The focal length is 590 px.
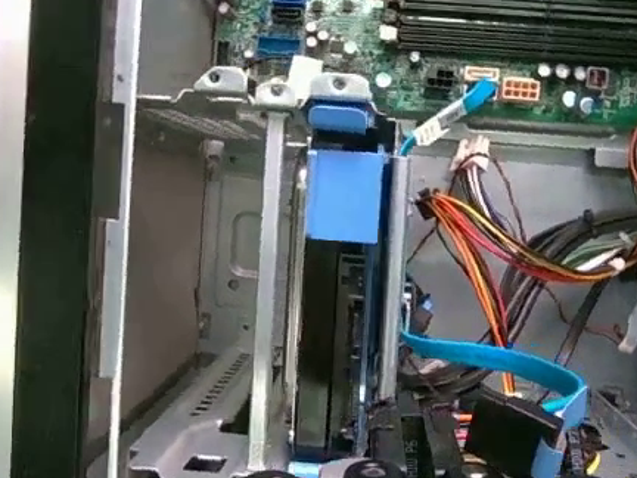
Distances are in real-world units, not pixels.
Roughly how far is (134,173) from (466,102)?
0.14m

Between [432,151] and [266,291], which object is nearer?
[266,291]

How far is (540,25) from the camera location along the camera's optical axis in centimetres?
29.1

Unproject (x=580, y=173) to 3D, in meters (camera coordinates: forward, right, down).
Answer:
(0.311, 0.145, -0.036)

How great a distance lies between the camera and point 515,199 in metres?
0.31

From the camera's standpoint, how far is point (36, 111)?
0.527ft

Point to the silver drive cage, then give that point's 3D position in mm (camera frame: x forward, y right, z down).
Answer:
(269, 294), at (180, -15, 17)

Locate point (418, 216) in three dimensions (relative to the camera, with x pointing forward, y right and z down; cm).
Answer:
(31.9, 5.5, -1.3)

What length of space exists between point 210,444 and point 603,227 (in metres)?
0.19

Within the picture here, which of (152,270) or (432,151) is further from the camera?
(432,151)

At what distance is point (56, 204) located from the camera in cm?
16.2

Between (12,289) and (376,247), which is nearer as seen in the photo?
(376,247)

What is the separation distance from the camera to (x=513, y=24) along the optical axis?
29.3 centimetres

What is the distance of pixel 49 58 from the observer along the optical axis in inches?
6.26

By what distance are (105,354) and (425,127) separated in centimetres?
15.9

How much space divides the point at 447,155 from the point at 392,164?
5.80 inches

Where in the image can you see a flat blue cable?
(482, 362)

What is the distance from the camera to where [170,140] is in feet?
0.87

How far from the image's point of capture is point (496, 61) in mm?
298
